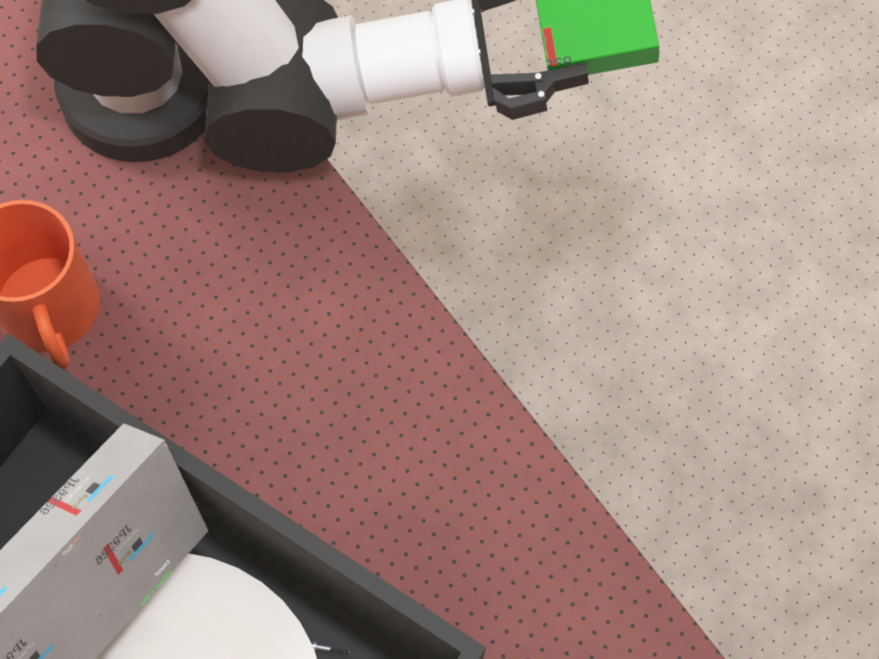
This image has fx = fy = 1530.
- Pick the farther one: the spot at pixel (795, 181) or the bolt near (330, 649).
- The spot at pixel (795, 181)
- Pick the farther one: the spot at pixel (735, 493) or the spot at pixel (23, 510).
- The spot at pixel (735, 493)
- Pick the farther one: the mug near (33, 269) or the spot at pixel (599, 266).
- The spot at pixel (599, 266)
